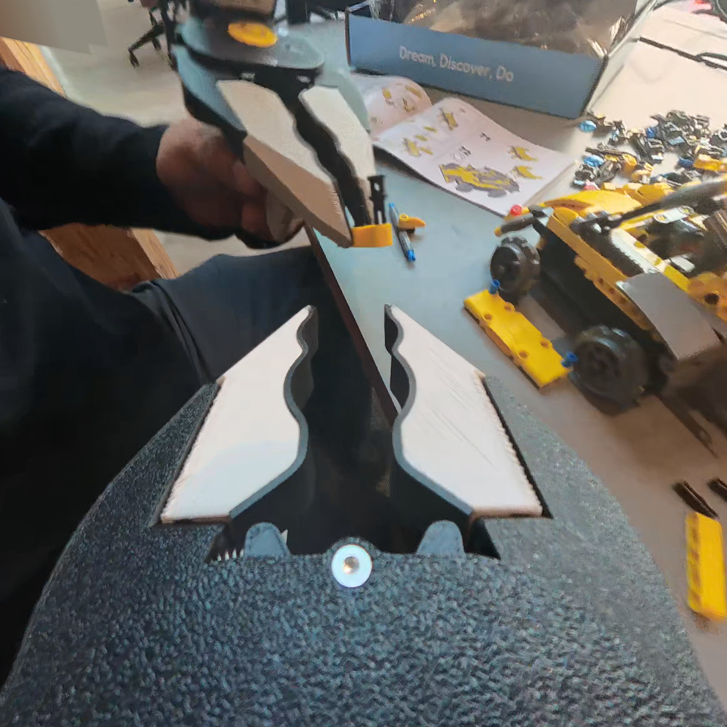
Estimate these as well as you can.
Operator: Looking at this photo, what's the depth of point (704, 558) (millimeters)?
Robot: 150 millimeters
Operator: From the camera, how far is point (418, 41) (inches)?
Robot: 15.7 inches
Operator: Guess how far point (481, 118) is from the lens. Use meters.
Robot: 0.359 meters
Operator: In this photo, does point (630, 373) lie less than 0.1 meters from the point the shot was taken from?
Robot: no
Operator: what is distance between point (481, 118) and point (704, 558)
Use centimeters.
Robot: 40.1 centimeters
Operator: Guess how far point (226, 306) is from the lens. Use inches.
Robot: 15.1 inches
